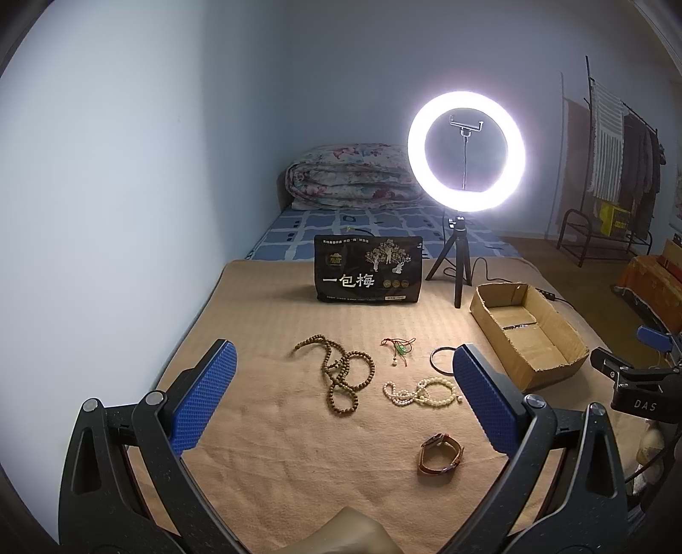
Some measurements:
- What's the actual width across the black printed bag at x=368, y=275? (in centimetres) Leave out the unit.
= 14.7
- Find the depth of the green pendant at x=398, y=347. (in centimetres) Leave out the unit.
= 46.0
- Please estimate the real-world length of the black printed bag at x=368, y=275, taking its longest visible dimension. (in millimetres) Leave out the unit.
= 236
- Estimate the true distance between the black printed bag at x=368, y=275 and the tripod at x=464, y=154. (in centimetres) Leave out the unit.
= 33.8
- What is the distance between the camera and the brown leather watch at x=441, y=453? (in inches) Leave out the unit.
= 10.7
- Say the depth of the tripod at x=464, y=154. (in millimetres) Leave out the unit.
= 470
